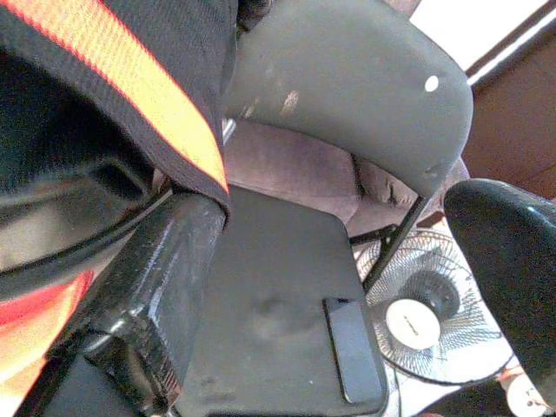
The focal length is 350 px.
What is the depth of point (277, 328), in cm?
53.4
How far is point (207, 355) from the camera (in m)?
0.455
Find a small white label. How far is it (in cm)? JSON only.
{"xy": [412, 321], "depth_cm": 77.6}
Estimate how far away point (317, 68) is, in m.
0.450
